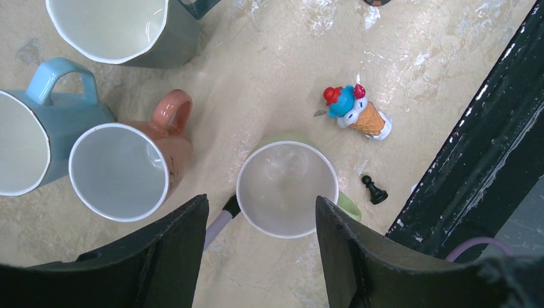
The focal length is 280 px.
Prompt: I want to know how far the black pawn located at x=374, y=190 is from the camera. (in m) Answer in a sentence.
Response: The depth of the black pawn located at x=374, y=190 is 0.306 m.

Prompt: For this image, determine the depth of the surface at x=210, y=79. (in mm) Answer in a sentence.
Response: In camera coordinates, the surface at x=210, y=79 has a depth of 298 mm.

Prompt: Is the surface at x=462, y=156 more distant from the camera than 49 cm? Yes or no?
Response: no

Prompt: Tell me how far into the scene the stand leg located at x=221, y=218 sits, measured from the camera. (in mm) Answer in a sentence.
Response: From where the picture was taken, the stand leg located at x=221, y=218 is about 296 mm away.

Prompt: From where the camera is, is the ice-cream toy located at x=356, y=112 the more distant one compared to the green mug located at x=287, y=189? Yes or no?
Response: no

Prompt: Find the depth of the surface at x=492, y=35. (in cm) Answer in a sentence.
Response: In camera coordinates, the surface at x=492, y=35 has a depth of 28.0 cm.

